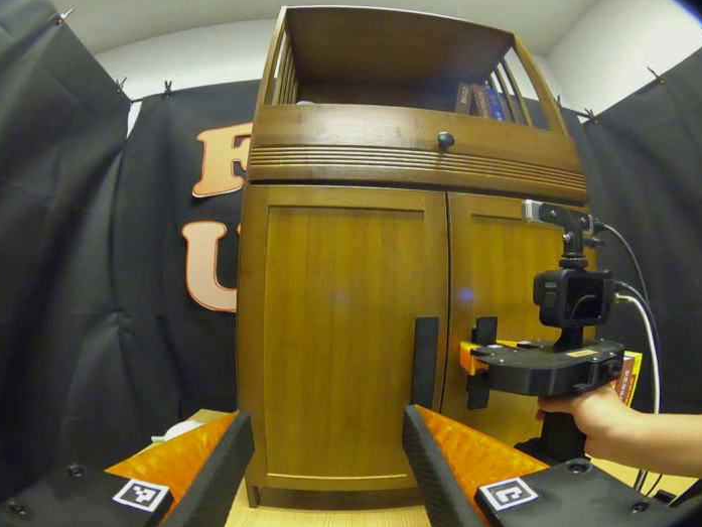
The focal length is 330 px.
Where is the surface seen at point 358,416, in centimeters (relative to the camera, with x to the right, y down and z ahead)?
(1.4, 25.0, 41.7)

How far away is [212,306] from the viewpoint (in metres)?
0.981

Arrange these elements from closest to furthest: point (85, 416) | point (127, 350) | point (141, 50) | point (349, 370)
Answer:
point (349, 370)
point (85, 416)
point (127, 350)
point (141, 50)

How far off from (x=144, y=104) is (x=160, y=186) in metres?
0.504

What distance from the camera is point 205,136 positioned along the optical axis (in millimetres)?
1003

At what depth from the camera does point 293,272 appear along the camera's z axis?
1.376 feet

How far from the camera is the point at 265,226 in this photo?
1.373 feet

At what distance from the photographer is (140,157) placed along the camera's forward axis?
0.963m

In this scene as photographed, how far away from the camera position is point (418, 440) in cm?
12.0

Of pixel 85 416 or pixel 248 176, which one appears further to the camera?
pixel 85 416

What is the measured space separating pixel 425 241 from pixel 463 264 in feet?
0.223

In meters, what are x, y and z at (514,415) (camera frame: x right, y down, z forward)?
(0.274, 0.280, 0.426)

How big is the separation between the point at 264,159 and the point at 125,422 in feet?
3.475

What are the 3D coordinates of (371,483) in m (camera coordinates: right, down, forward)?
(0.042, 0.414, 0.420)

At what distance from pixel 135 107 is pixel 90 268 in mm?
832

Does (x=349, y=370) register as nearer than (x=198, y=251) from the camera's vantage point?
Yes

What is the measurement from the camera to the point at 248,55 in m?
1.081

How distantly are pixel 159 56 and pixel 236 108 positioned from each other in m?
0.748

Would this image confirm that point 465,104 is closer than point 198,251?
Yes

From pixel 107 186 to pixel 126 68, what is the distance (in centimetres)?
93.9

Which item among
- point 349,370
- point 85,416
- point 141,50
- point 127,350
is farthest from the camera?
point 141,50

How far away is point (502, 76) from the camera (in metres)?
0.671

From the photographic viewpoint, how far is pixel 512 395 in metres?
0.425
